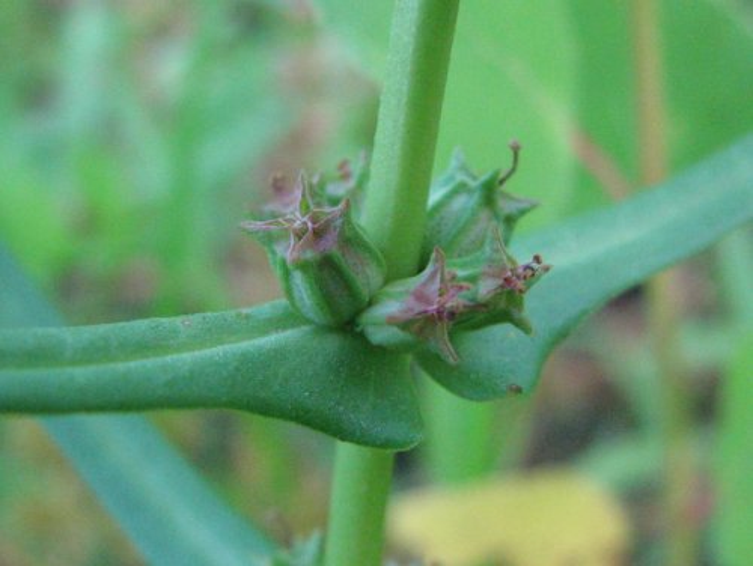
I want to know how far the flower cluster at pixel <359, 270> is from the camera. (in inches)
2.6
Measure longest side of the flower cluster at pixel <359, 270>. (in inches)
0.5
